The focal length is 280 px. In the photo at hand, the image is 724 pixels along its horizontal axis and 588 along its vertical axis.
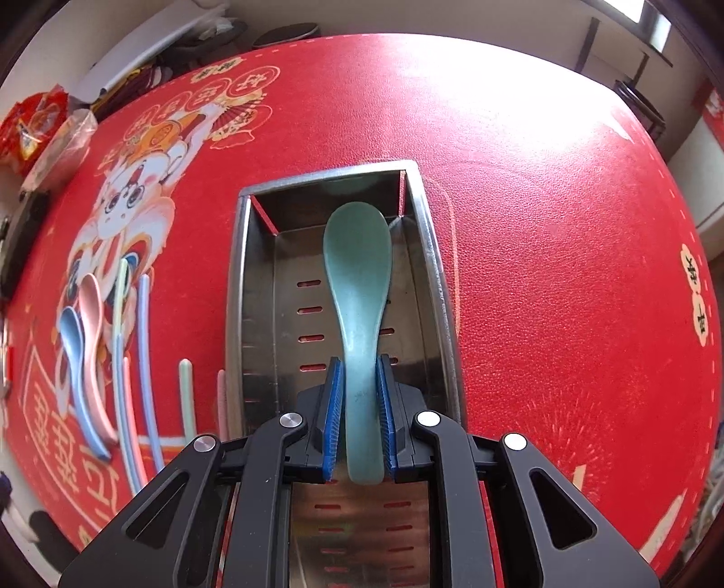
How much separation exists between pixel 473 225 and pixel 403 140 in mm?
88

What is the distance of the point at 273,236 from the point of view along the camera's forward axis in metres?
0.163

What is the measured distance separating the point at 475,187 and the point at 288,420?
17.9cm

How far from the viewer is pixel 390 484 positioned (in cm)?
12.1

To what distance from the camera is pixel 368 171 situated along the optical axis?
0.428 feet

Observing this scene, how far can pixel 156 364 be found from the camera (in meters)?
0.154

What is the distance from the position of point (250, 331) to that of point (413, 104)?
0.756 ft

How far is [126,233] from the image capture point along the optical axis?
196 millimetres

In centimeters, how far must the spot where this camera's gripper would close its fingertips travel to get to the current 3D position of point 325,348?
2.7

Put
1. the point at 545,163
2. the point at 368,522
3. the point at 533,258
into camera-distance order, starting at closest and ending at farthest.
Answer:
the point at 368,522 < the point at 533,258 < the point at 545,163

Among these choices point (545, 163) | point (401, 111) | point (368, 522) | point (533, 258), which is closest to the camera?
point (368, 522)

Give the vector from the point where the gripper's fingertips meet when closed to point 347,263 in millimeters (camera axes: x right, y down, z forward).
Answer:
(-6, -55, 11)

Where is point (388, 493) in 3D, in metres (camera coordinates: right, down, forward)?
(0.017, 0.100, 0.119)

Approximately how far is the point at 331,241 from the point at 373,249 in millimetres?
22

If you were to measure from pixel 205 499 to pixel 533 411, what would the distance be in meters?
0.156

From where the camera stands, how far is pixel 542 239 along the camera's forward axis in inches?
6.05

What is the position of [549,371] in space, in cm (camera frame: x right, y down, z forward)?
(11.1, 4.1, 13.0)

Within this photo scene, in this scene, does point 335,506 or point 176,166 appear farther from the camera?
point 176,166

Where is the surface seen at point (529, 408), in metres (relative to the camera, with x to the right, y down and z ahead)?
(0.095, 0.060, 0.125)

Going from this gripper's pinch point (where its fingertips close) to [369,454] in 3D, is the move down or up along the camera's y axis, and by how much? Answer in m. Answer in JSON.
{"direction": "down", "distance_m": 0.033}

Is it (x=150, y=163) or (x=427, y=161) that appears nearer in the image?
(x=427, y=161)

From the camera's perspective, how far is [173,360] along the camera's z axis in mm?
153

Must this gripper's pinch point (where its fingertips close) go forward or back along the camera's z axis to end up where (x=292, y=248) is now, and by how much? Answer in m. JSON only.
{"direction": "forward", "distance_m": 0.035}

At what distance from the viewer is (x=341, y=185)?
136mm

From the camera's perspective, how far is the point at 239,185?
19.1 cm

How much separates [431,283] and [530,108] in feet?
0.850
